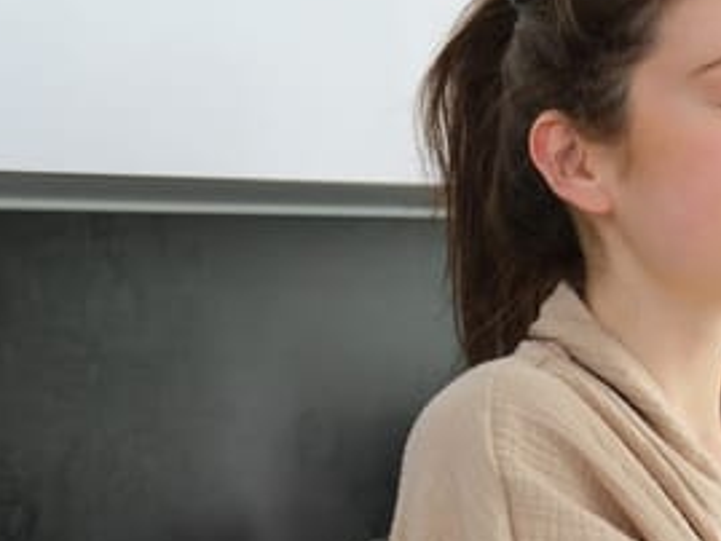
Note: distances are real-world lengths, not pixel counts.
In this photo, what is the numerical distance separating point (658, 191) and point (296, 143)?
1.92 ft

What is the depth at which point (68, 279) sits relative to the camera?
6.14 feet

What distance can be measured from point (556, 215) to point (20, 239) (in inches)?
33.0

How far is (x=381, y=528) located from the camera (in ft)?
6.69

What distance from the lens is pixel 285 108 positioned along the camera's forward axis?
1.56 metres

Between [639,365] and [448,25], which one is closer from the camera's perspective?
[639,365]

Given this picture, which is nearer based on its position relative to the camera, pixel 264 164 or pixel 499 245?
pixel 499 245

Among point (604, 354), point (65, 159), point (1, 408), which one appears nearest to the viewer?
point (604, 354)

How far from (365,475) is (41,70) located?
0.70 metres

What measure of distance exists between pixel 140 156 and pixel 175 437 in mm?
484

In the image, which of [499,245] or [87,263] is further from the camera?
[87,263]

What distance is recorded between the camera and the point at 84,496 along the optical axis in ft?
6.16

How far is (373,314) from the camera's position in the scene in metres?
2.04

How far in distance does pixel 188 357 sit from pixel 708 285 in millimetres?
971

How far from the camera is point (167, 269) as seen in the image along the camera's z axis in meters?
1.92

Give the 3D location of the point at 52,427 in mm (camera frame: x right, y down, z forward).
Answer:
(-262, 134, 1863)

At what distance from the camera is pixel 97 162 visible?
1479 millimetres

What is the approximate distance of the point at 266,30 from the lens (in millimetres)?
1545

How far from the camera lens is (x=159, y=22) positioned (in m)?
1.50

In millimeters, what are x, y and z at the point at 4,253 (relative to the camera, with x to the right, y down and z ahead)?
(-298, -14, 1839)

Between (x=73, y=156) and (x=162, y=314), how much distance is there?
459mm

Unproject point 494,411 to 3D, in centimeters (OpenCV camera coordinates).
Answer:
(6, 6, 95)

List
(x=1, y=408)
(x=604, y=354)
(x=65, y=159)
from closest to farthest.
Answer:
(x=604, y=354), (x=65, y=159), (x=1, y=408)
